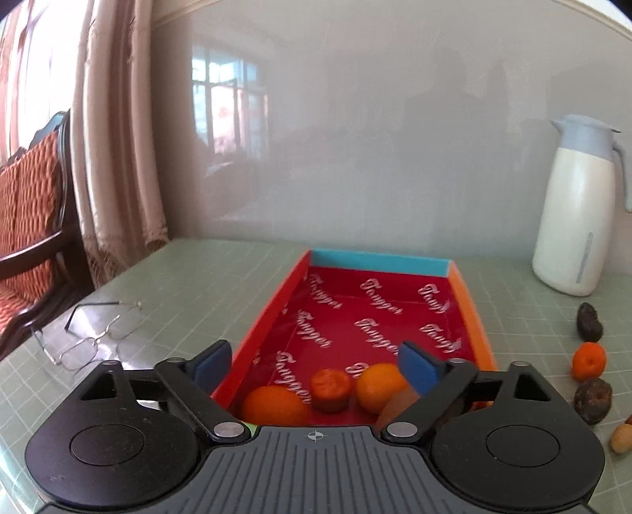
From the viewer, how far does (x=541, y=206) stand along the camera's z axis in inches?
15.80

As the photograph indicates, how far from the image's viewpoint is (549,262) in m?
0.345

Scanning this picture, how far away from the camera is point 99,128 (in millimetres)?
424

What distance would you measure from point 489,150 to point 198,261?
522 millimetres

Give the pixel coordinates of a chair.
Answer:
(32, 221)

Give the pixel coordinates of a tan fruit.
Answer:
(620,438)

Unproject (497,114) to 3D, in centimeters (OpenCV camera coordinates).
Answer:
(29.7, -26.2, 36.8)

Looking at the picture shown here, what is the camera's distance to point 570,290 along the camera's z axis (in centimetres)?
31.9

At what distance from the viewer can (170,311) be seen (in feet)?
1.088

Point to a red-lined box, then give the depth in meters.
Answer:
(264, 331), 0.225 meters

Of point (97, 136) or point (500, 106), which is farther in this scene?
point (97, 136)

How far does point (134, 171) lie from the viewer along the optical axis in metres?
0.517

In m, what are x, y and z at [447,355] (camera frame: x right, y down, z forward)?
(0.123, 0.077, 0.253)

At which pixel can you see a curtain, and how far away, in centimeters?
(118, 130), 47.4 centimeters

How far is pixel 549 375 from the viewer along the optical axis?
20.9 cm

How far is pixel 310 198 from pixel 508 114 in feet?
1.276

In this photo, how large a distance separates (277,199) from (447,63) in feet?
1.307

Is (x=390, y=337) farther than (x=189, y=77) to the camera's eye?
No

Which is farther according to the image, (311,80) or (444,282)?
(311,80)

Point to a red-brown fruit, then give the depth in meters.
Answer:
[330, 389], 0.199 meters

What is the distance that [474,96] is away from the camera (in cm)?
36.9

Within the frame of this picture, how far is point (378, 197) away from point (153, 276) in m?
0.396
